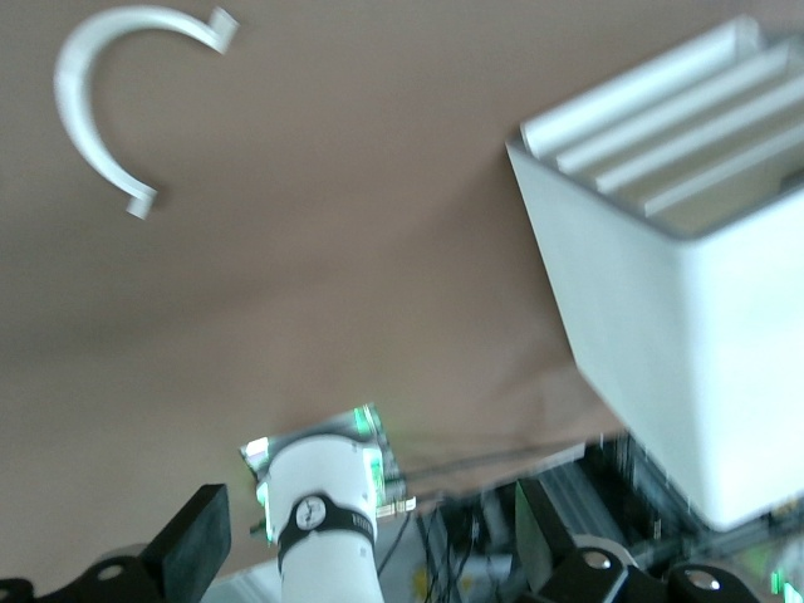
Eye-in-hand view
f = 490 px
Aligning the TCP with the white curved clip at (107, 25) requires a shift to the left.
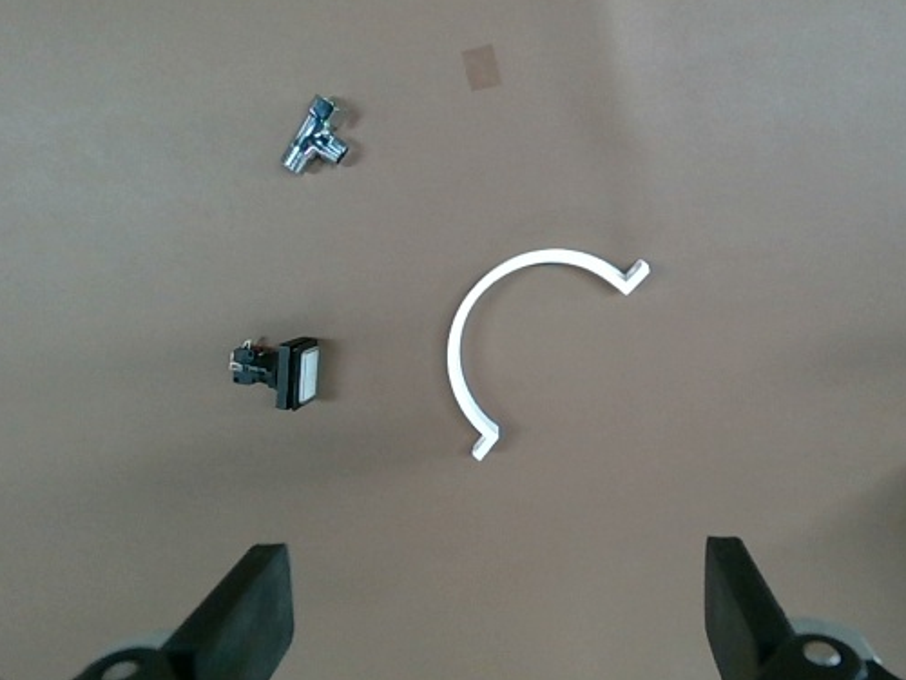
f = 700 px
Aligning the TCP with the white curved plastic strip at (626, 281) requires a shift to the right.
